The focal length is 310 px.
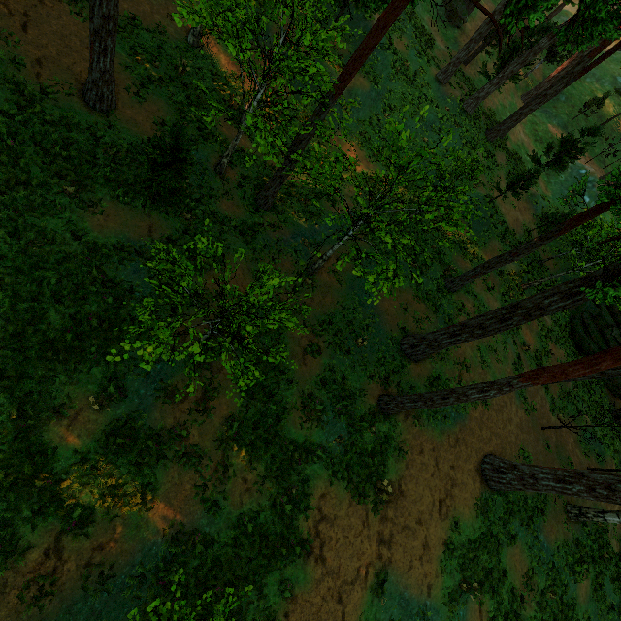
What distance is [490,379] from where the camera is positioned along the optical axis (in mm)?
17219

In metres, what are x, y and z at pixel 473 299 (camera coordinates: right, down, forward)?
(10.05, -0.69, 19.08)

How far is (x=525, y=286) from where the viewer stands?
22047 millimetres

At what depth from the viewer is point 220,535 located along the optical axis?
30.8 ft

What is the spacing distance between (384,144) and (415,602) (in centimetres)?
2592

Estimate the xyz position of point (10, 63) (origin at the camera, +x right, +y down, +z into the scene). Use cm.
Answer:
(-1037, -853, 1073)

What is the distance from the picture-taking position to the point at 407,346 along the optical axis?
15.0 m

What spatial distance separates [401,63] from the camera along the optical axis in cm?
2397

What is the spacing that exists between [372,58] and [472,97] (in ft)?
28.0

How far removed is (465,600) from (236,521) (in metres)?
10.3

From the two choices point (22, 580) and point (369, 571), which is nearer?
point (22, 580)

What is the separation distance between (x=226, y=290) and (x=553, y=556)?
801 inches

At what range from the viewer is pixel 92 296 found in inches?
388

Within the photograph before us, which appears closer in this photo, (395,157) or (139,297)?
(395,157)

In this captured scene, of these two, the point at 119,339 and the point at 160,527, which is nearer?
the point at 160,527

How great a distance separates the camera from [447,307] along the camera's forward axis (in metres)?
17.6

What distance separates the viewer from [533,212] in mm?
28562

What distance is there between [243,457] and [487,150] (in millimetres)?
30235

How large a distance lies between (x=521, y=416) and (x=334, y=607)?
1433cm

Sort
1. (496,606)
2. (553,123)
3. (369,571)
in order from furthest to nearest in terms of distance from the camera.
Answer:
1. (553,123)
2. (496,606)
3. (369,571)

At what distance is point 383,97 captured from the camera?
22.8m

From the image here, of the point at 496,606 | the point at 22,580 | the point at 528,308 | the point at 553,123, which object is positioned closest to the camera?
the point at 22,580

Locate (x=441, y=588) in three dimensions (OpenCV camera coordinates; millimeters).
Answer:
(5103, 10870, 12141)
